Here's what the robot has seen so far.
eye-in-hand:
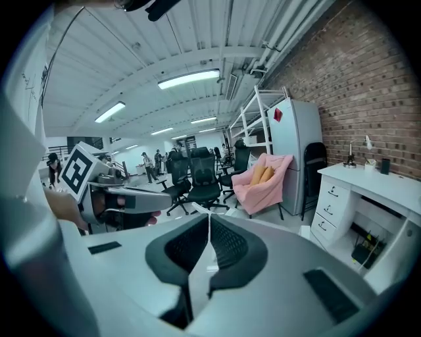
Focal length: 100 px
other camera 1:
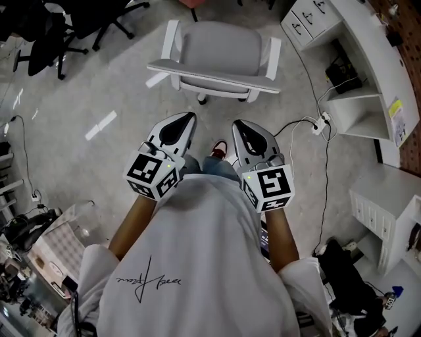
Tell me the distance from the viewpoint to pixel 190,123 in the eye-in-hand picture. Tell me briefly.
Pixel 190,123 in the eye-in-hand picture sits about 4.81 m away.

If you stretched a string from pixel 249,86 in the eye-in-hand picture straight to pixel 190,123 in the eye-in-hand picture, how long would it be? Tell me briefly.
About 3.38 m apart.

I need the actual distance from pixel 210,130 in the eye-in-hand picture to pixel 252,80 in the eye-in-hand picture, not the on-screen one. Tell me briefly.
roughly 3.15 m

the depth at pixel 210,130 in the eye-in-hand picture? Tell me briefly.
Pixel 210,130 in the eye-in-hand picture sits about 4.82 m away.

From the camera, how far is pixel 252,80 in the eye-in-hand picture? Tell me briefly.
It's roughly 1.86 m from the lens.

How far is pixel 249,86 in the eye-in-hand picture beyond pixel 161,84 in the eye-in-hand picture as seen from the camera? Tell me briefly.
It's 0.66 m farther away.

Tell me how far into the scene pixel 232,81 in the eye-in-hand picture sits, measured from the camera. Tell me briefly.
Its depth is about 1.97 m.

